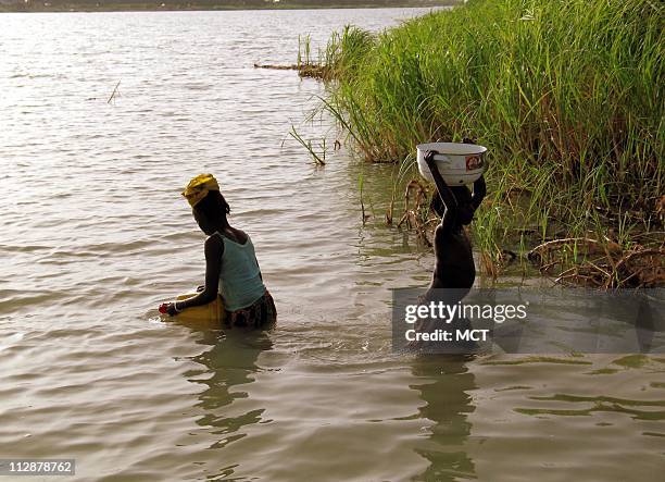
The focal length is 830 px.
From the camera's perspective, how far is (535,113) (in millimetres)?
5914

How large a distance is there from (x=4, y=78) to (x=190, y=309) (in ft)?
57.4

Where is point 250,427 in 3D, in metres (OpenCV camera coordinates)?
(-0.37, 0.83, 3.70)

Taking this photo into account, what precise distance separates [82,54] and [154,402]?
85.3 ft

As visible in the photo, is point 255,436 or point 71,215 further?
point 71,215

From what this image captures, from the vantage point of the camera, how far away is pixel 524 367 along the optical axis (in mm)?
4180

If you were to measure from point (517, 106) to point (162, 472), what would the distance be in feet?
12.8

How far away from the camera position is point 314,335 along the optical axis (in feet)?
15.7

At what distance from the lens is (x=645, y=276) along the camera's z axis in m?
4.90

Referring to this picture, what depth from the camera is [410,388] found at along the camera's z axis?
13.1 ft

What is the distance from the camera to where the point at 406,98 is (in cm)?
755

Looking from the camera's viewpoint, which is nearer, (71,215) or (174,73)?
(71,215)

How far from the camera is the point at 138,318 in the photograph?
518 centimetres

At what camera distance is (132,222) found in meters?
7.46

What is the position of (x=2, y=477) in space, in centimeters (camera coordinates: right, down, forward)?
(-135, 97, 339)

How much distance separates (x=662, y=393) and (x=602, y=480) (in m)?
0.85

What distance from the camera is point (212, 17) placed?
7319 cm

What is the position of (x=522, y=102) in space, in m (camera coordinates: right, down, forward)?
(1.40, -1.02, 6.08)

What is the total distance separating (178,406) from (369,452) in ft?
3.44

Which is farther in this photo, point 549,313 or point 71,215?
point 71,215

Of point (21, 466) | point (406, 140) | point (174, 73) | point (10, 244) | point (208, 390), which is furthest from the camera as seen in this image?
point (174, 73)

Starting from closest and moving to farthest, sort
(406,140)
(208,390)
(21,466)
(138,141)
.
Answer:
(21,466)
(208,390)
(406,140)
(138,141)

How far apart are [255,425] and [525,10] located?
4153mm
